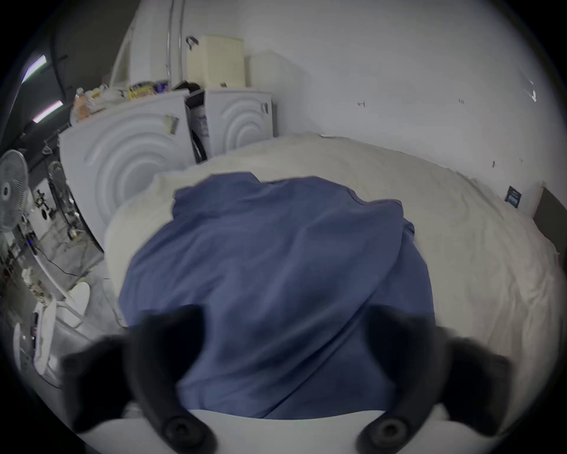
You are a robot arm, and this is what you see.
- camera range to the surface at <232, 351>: 4.5 inches
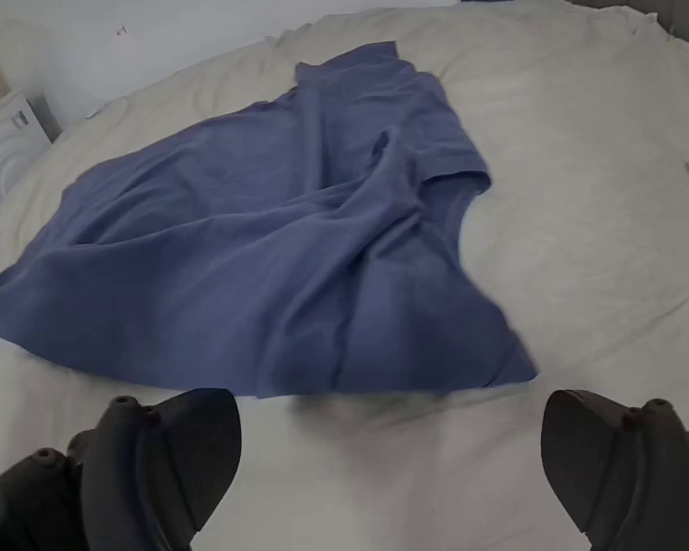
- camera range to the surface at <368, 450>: 5.7 inches
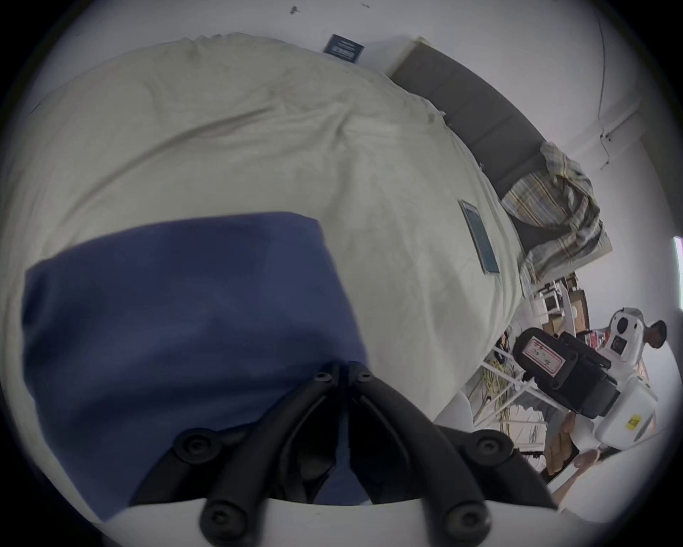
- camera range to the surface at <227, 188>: 5.5 inches
